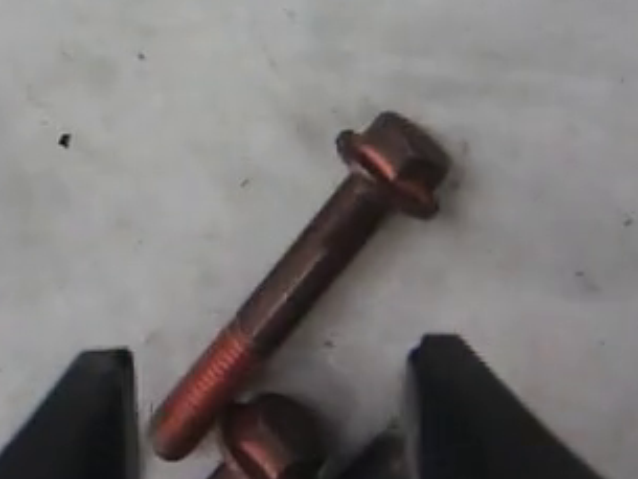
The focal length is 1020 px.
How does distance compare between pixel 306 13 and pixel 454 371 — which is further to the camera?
pixel 306 13

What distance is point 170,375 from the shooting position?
18.6 centimetres

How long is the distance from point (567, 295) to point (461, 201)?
2.2 centimetres

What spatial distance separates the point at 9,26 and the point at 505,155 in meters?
0.09

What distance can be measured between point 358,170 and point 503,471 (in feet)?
0.28

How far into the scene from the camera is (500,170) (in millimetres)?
170

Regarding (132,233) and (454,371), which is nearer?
(454,371)

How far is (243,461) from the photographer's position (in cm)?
17.3

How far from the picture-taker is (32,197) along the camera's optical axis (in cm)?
18.5

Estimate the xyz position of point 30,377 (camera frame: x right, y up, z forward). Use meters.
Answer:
(-0.053, -0.025, 0.191)

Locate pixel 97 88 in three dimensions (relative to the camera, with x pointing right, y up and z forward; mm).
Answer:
(-40, 27, 180)

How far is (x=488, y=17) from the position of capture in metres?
0.17

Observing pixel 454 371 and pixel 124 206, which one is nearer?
pixel 454 371

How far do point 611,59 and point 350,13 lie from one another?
0.04m

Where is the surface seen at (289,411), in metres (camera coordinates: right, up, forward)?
(-0.005, -0.029, 0.180)

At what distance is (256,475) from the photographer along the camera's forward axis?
0.564 feet

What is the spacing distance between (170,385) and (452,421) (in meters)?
0.10

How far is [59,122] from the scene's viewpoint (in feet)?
0.60

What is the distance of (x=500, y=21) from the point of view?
6.55 inches

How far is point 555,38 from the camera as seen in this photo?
165 millimetres

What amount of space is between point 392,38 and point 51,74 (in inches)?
2.44
